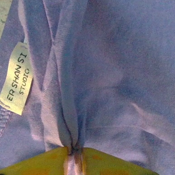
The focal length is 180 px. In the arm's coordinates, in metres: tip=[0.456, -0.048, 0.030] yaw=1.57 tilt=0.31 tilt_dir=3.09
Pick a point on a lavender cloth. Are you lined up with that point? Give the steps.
Lavender cloth: at (131, 65)
Where the gripper would land: (74, 151)
Error right in the picture: about 0.030 m
Error up in the picture: about 0.048 m
Picture right, in the arm's axes = (cos(yaw), sin(yaw)) = (cos(1.57), sin(1.57)) = (0.001, 1.000)
Picture up, in the arm's axes = (-sin(yaw), cos(yaw)) = (-1.000, 0.001)
Move = error right * picture right + error up * picture up = 0.030 * (0.001, 1.000) + 0.048 * (-1.000, 0.001) = (-0.048, 0.030) m
Target = tip + move = (0.456, -0.048) + (-0.048, 0.030) = (0.408, -0.018) m
Distance to move = sqrt((-0.048)^2 + 0.030^2) = 0.057 m
Lined up (within 0.02 m)? 0.057 >= 0.02, so no
